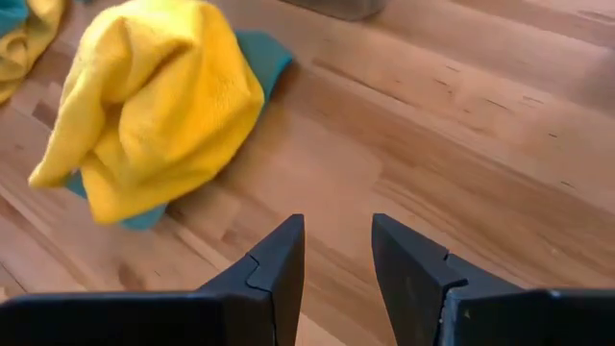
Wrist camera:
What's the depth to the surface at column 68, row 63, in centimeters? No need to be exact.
35 centimeters, roughly.
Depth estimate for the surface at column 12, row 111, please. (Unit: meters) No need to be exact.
0.36 meters, roughly.
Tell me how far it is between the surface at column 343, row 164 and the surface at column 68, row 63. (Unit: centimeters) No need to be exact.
Straight line: 34 centimeters.
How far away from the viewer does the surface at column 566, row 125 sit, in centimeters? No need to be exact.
21 centimeters, roughly.
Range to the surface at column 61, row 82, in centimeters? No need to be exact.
It's 34 centimeters away.
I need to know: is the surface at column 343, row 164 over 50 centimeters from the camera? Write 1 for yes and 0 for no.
0
